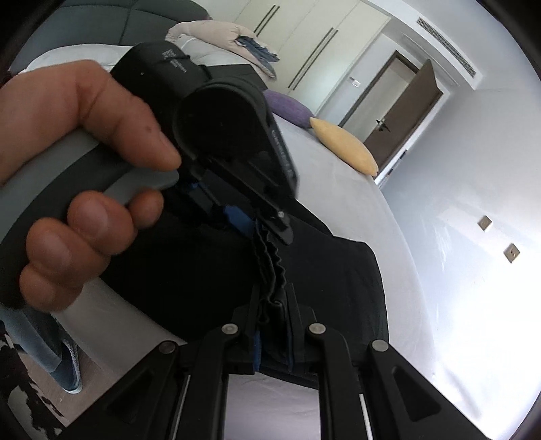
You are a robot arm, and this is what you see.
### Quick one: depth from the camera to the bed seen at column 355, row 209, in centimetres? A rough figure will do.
53 cm

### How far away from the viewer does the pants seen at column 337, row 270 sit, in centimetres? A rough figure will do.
26 cm

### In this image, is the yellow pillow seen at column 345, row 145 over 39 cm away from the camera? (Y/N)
Y

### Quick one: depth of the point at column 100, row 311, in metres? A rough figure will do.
0.12 m

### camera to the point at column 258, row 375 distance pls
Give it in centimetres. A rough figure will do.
15 cm

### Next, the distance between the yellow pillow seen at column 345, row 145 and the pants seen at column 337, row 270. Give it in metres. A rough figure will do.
0.84 m

